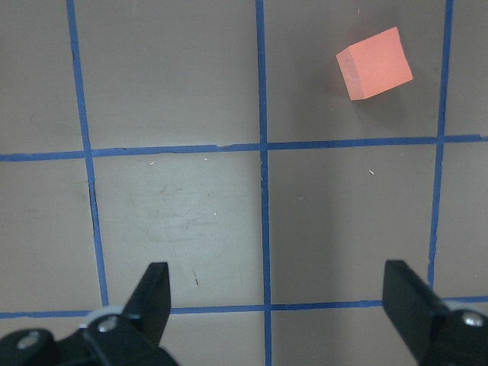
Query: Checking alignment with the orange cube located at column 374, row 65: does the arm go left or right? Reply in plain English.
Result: The orange cube located at column 374, row 65 lies to the gripper's right.
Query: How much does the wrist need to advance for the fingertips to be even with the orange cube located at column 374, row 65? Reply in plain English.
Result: Looking down the gripper's axis, the fingertips are behind the orange cube located at column 374, row 65 by 285 mm.
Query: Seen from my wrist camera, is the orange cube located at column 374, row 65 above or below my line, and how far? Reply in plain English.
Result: Looking through the wrist camera, the vertical separation between the gripper's forward line and the orange cube located at column 374, row 65 is 118 mm up.
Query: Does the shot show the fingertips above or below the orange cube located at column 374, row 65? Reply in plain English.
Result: The fingertips appear below the orange cube located at column 374, row 65 in the shot.
